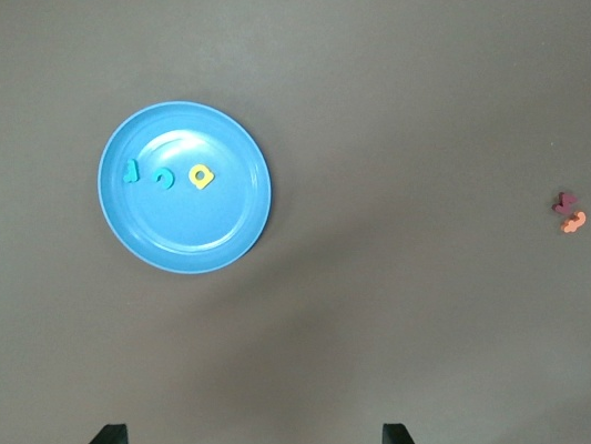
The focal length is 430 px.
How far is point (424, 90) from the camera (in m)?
0.49
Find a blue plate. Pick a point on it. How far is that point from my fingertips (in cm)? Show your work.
Where the fingertips would meet: pixel (257, 432), depth ≈ 16.4 cm
Blue plate: pixel (185, 221), depth ≈ 52.4 cm
Ahead = object depth - fingertip depth = 52.4 - 16.4 = 36.0 cm
Right of the fingertips ≈ -10.9 cm
Down from the fingertips ≈ -12.2 cm
Total distance = √(ahead² + right² + down²) = √(36.0² + (-10.9)² + (-12.2)²) = 39.5 cm
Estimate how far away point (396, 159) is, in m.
0.52
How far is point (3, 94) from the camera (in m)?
0.47
